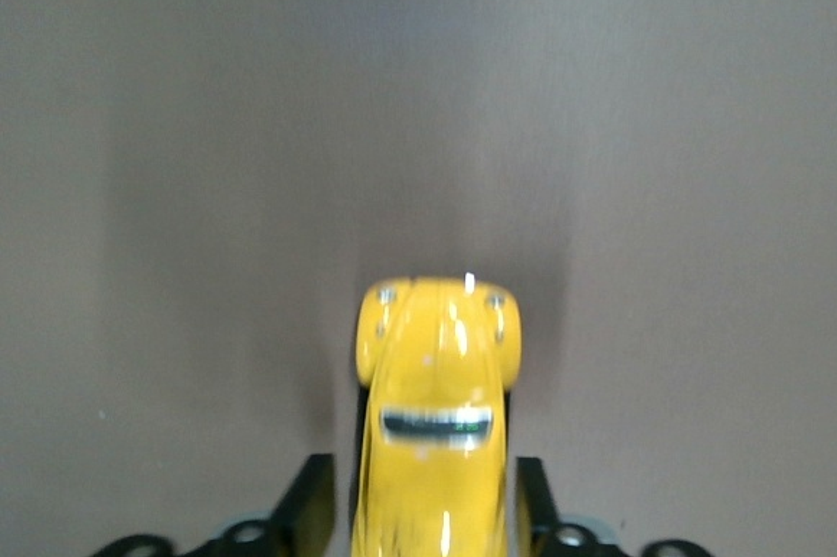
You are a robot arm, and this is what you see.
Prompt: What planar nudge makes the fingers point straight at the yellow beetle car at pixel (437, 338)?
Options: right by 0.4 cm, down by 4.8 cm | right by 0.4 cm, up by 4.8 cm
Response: right by 0.4 cm, up by 4.8 cm

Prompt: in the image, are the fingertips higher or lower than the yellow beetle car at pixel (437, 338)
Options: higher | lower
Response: lower

